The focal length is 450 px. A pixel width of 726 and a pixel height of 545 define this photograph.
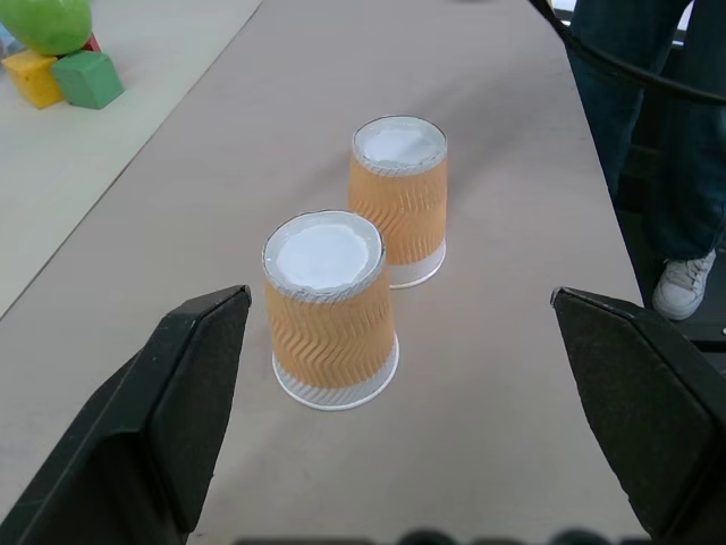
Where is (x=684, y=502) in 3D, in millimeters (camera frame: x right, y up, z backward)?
(46, -33, -63)

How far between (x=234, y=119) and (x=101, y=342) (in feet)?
0.796

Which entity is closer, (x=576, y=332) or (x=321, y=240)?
(x=576, y=332)

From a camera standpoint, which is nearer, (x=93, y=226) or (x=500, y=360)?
(x=500, y=360)

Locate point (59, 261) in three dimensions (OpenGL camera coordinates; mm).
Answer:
(-209, 8, -307)

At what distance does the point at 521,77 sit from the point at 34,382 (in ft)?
1.574

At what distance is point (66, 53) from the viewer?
1.411 feet

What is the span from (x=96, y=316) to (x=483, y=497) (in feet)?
0.800

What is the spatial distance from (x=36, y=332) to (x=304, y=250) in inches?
7.60

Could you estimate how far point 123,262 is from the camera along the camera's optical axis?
0.305 metres

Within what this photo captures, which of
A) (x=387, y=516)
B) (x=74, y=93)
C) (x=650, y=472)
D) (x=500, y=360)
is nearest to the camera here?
(x=650, y=472)

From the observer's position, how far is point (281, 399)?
239 millimetres

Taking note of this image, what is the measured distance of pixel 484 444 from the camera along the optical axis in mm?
218

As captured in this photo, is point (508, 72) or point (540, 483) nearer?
point (540, 483)

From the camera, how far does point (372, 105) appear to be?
0.427m

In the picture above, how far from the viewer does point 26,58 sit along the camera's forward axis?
1.400 ft

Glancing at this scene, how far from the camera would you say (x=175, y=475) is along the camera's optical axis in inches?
2.53

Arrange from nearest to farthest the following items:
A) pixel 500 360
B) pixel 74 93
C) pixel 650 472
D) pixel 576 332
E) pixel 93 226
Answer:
1. pixel 650 472
2. pixel 576 332
3. pixel 500 360
4. pixel 93 226
5. pixel 74 93

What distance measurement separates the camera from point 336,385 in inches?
8.79

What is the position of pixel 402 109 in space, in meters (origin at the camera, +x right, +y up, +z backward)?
(0.037, 0.154, -0.420)

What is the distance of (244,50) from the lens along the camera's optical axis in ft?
1.682

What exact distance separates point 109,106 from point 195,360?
0.466 meters

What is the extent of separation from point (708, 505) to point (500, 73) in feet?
1.569
